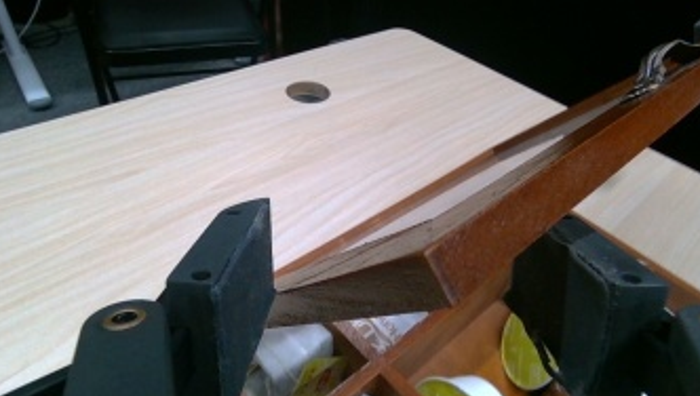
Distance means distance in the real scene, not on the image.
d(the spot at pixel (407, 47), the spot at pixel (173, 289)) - 623 millimetres
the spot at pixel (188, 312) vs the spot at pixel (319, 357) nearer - The spot at pixel (188, 312)
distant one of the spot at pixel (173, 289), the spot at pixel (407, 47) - The spot at pixel (407, 47)
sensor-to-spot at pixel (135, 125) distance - 438 millimetres
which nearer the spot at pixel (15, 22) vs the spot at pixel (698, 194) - The spot at pixel (698, 194)
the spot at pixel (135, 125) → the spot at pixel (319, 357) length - 318 millimetres
